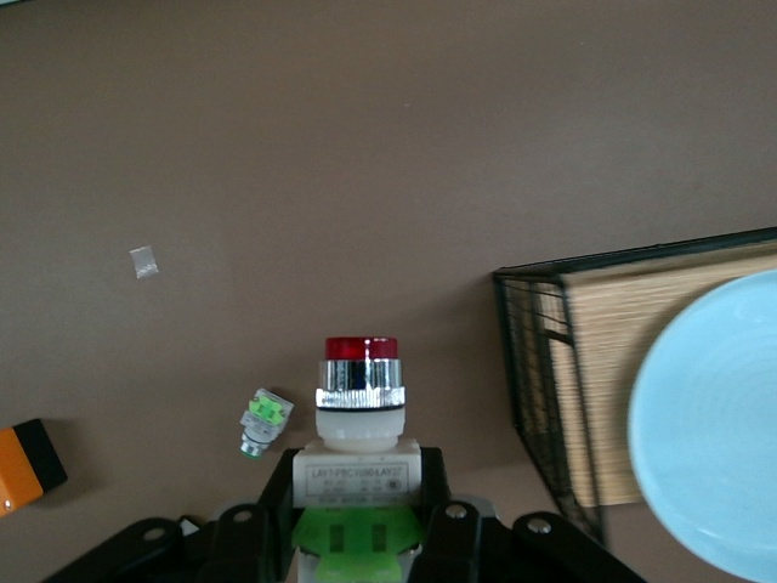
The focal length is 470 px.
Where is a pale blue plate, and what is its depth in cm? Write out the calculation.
Position in the image: (702, 413)
Edge pixels: (702, 296), (702, 558)
Apparent size = 558 − 296 = 262 px
Real size ≈ 15.8 cm
Distance from the camera = focal length × real size ÷ apparent size = 470 × 15.8 ÷ 262 = 28.3 cm
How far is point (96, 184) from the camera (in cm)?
48.3
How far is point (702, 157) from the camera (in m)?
0.429
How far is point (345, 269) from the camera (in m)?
0.465
